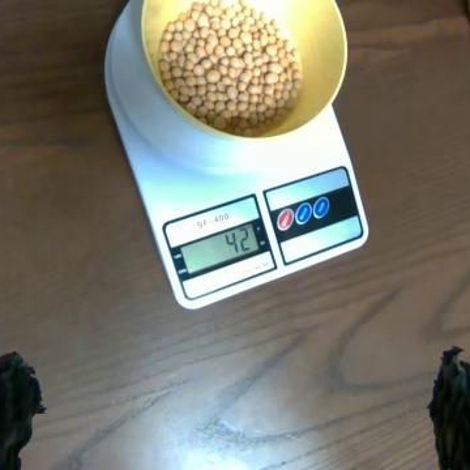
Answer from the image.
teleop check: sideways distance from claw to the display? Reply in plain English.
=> About 0.4 centimeters to the left, I think.
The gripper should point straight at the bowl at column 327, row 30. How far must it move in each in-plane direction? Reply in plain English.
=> The move is 5.4 centimeters to the right and 7.1 centimeters up.
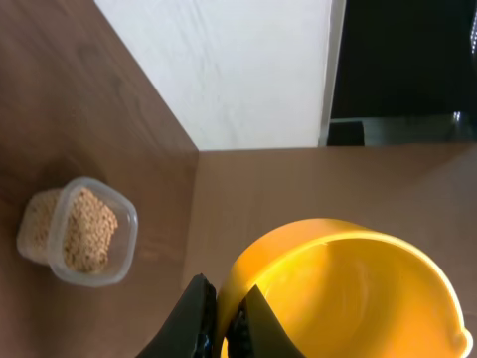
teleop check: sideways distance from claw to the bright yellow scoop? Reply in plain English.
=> About 5.4 centimeters to the right, I think.
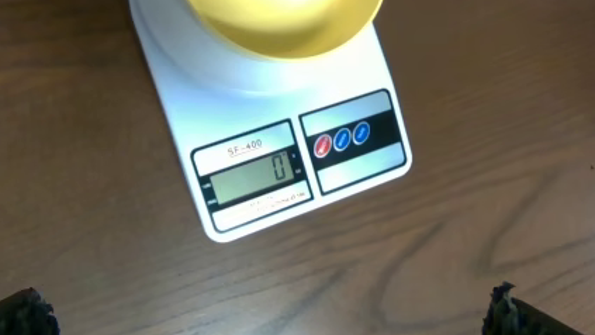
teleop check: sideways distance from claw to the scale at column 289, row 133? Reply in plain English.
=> About 1.1 centimeters to the right, I think.
